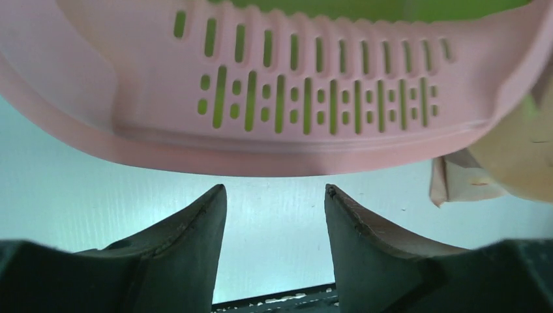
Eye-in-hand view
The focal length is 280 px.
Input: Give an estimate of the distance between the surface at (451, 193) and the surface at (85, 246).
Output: 33.5 cm.
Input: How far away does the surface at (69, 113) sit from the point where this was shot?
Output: 10.6 cm.
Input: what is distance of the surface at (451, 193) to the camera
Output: 29.3 cm.
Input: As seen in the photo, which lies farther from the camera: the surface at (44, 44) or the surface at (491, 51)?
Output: The surface at (491, 51).
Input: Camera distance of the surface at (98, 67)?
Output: 10.4 cm.
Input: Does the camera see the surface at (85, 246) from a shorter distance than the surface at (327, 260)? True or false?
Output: True.
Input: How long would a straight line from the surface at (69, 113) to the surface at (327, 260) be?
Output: 23.4 cm.
